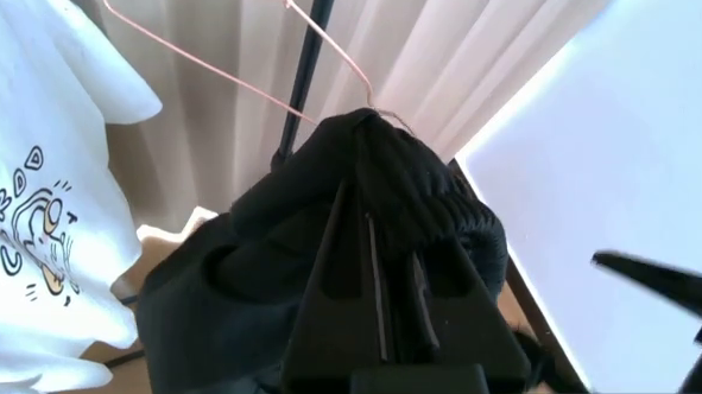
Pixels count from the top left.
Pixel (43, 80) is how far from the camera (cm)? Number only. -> 47.2
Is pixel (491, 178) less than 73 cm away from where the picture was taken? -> Nope.
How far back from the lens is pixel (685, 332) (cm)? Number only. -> 108.6
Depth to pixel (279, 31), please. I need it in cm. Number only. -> 79.4
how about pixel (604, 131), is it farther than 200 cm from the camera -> Nope.
